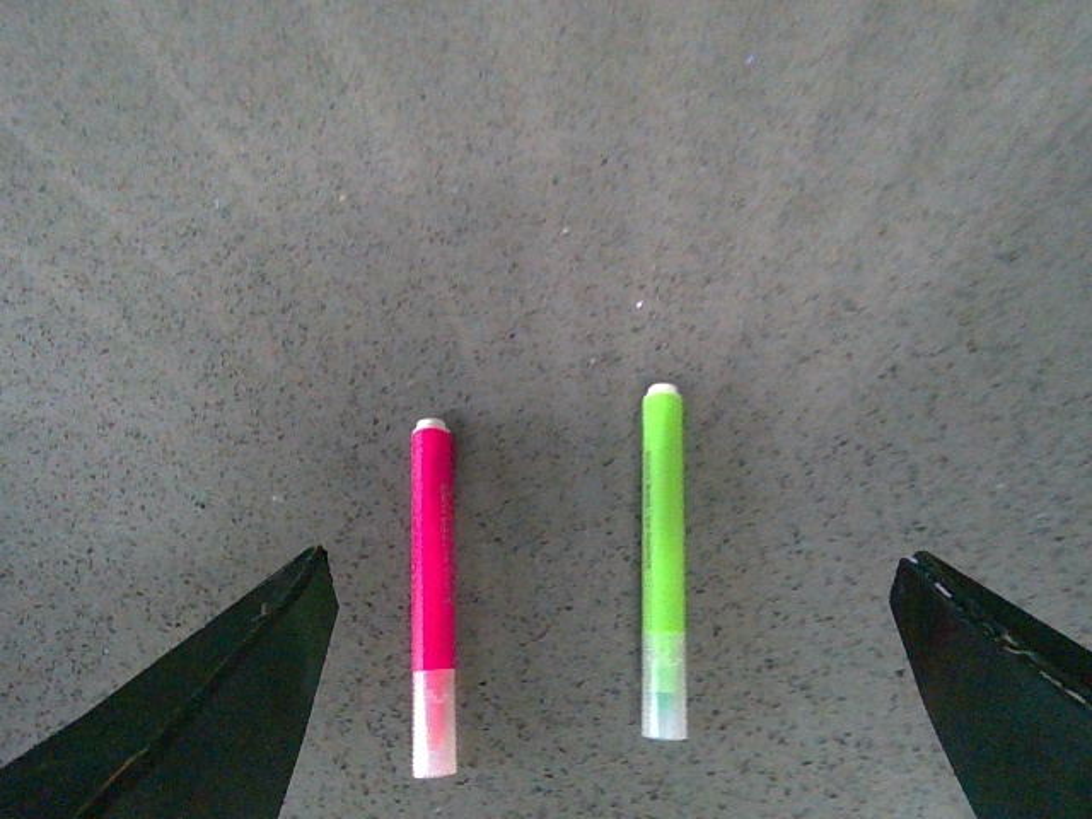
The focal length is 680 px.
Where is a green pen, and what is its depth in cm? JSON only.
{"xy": [661, 408], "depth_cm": 27.0}
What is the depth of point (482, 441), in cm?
28.4
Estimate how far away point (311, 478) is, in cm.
28.4
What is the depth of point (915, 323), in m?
0.29
